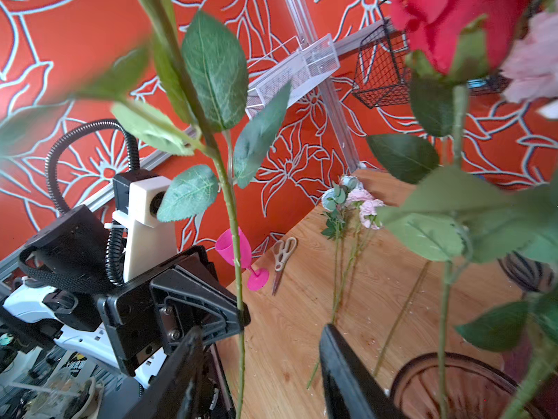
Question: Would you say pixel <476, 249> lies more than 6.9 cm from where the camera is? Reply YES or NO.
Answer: YES.

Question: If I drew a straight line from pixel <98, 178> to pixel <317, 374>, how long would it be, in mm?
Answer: About 644 mm, straight-line.

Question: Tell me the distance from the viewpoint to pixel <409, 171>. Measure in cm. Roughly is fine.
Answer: About 16 cm from the camera.

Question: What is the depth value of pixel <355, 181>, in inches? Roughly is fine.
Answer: Estimated at 30 in.

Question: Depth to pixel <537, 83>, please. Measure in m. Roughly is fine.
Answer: Pixel <537, 83> sits about 0.18 m away.

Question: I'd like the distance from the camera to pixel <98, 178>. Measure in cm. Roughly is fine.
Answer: It's 56 cm away.

